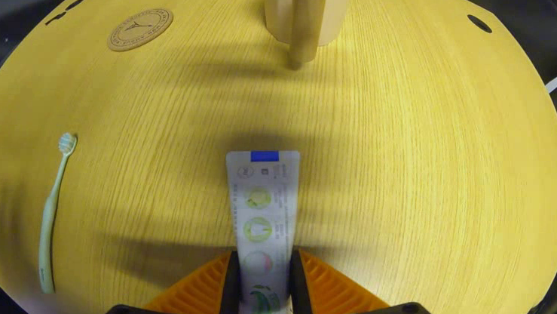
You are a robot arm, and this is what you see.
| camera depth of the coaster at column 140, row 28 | 229 millimeters |
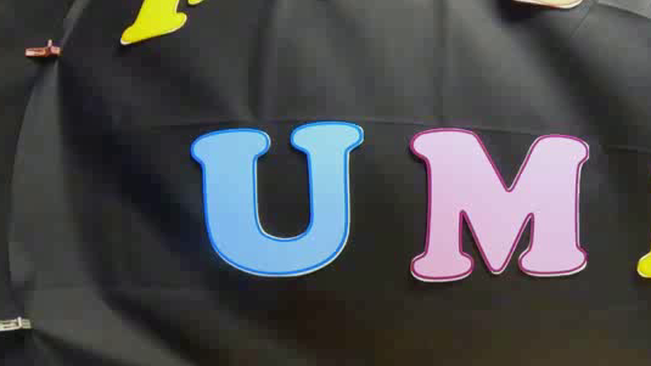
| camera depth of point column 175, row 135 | 750 millimeters |
